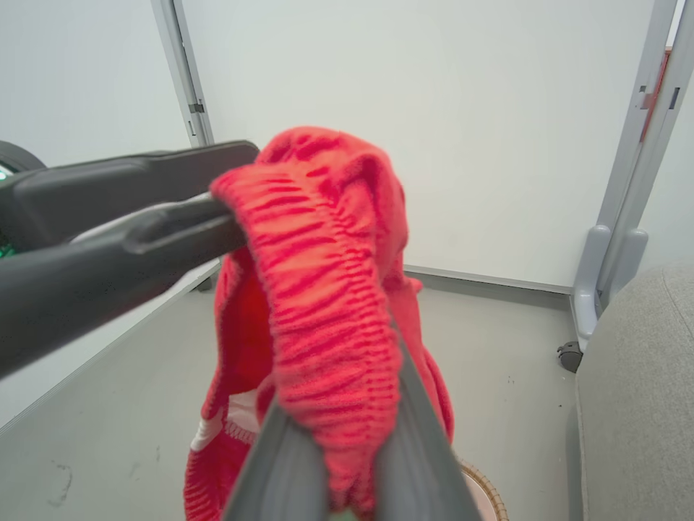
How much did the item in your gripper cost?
I can't tell from the photo what it cost.
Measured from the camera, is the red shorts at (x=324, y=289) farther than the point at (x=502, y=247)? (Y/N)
N.
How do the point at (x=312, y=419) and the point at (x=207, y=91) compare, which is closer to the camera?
Closer: the point at (x=312, y=419)
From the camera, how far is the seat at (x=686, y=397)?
It's roughly 291 millimeters from the lens.
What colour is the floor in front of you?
The floor is grey.
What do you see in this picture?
A gripper is holding a red garment with a gathered, elastic-looking band above a grey floor, with white wheeled panels behind it and a grey fabric-covered object on the right.
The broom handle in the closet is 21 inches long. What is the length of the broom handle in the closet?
The broom handle is 21 inches long.
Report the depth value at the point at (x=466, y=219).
Around 828 millimeters.
